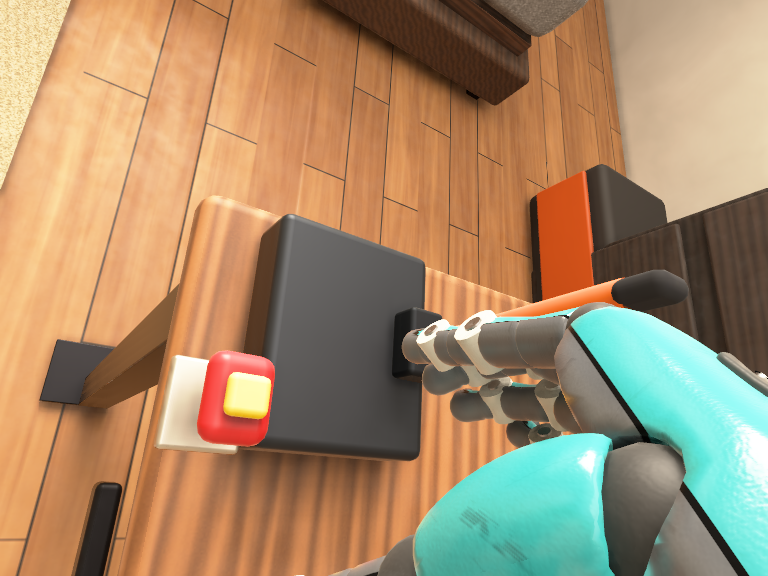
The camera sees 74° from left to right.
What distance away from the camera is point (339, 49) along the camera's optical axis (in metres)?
1.541

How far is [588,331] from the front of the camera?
0.078 metres

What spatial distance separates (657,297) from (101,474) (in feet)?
3.236

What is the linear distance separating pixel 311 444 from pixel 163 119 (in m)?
1.069

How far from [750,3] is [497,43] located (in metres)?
1.350

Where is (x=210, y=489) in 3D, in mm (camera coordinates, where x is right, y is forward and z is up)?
(-111, 324, -129)

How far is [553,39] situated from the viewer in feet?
7.790

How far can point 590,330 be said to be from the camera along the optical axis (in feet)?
0.255

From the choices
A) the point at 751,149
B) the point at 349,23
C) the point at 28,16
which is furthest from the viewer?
the point at 751,149

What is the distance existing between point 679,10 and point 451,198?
1759mm

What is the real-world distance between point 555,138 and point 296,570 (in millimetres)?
2136

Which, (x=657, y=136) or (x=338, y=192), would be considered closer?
(x=338, y=192)

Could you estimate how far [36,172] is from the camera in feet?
3.210

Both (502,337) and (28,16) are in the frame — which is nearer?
(502,337)

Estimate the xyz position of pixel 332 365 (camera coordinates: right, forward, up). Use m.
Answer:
(-0.035, 0.341, -0.052)

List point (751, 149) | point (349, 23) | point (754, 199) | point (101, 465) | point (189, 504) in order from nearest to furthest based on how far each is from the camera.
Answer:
point (189, 504)
point (101, 465)
point (754, 199)
point (349, 23)
point (751, 149)

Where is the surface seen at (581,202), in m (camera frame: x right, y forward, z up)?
(0.648, 1.664, 0.280)

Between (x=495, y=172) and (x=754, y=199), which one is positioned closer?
(x=754, y=199)

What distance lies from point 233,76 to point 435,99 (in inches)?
28.72

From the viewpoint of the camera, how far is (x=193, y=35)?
4.129 ft

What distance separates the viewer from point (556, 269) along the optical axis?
1680 millimetres

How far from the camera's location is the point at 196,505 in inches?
12.47

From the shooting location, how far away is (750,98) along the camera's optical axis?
81.01 inches
